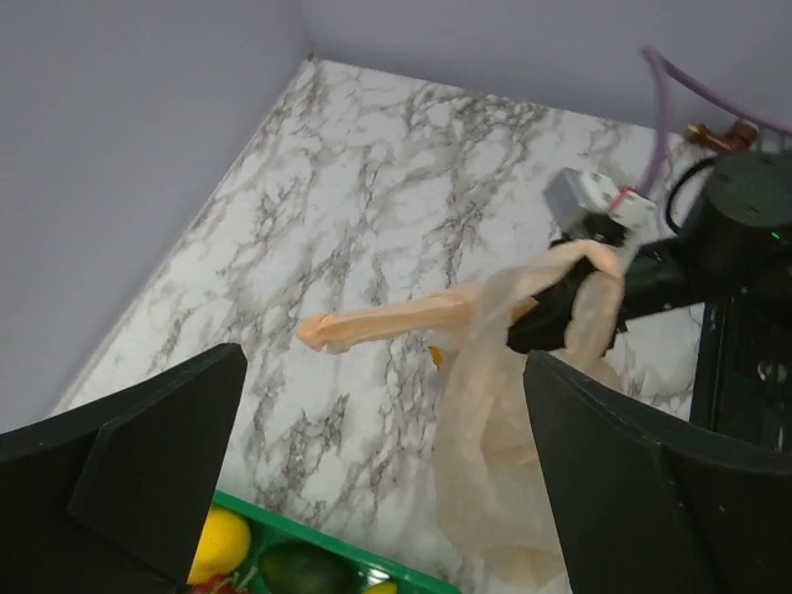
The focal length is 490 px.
<question>where is the green fruit at (292, 568) relative to the green tray at (270, 529) in camera left/right, up/down, forward/back terms?</question>
<answer>right: 3.6cm, down: 1.1cm and back: 5.7cm</answer>
<question>Seen from the wrist camera, is moving the plastic bag at (493, 504) toward the green tray at (270, 529) a move to the right or to the left?</question>
<answer>left</answer>
<question>Does forward motion of 4cm put the gripper's fingertips on the near side of the point level with the plastic bag at (493, 504)? Return a boolean.</question>
<answer>false</answer>
